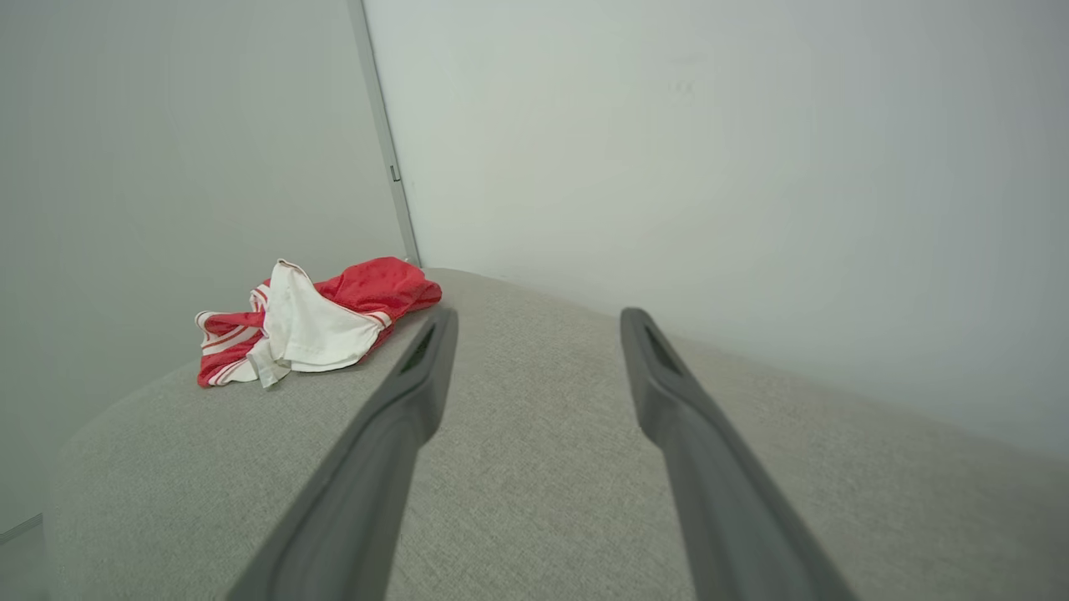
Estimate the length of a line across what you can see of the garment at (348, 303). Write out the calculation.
True size ≈ 27.6 cm
Endpoints: (203, 341), (432, 282)
Apparent size = √((432 − 203)² + (341 − 282)²) = 236 px
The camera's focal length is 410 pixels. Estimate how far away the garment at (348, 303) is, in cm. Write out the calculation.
Distance from the camera = focal length × true size / apparent size = 410 × 27.6 / 236 = 47.9 cm
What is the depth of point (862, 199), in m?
0.433
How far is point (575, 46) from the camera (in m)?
0.579
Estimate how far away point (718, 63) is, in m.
0.475
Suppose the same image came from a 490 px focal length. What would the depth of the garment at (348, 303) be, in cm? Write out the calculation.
Distance from the camera = focal length × true size / apparent size = 490 × 27.6 / 236 = 57.3 cm
